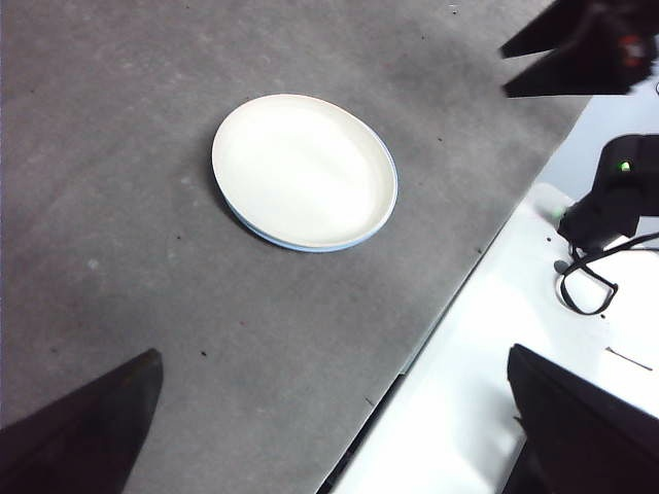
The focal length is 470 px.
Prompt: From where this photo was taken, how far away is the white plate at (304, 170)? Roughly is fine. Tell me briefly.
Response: Maybe 54 centimetres.

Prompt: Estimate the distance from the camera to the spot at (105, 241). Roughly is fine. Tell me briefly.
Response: I'd estimate 46 centimetres.

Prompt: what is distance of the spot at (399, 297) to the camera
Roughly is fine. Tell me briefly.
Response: About 50 centimetres from the camera.

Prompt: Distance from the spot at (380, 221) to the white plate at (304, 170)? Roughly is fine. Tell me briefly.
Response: Estimated: 11 centimetres.

